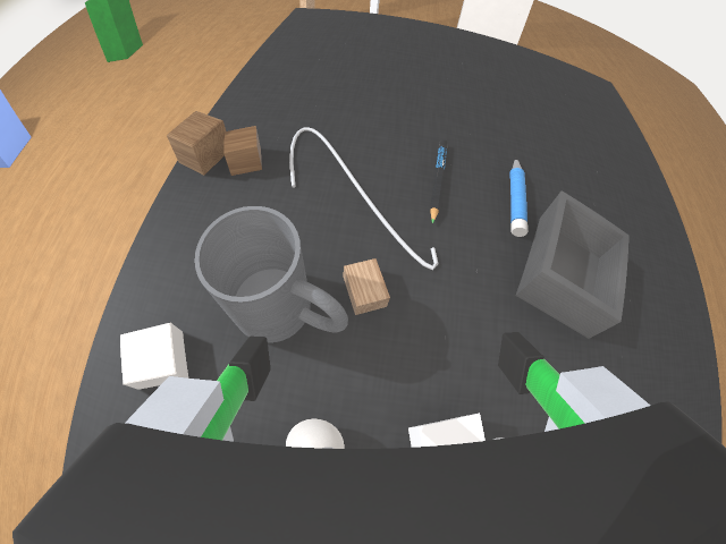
depth of the ball seen at [314, 435] ... 8 inches
depth of the block seen at [365, 286] ... 11 inches
depth of the marker seen at [518, 201] ... 13 inches
depth of the spot at pixel [533, 107] ... 17 inches
depth of the mug seen at [256, 264] ... 11 inches
